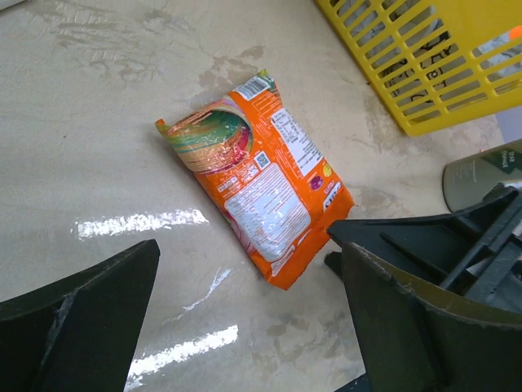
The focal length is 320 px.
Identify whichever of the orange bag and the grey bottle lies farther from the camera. The grey bottle is further away.
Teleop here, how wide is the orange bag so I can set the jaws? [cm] Around 14.9 centimeters across.
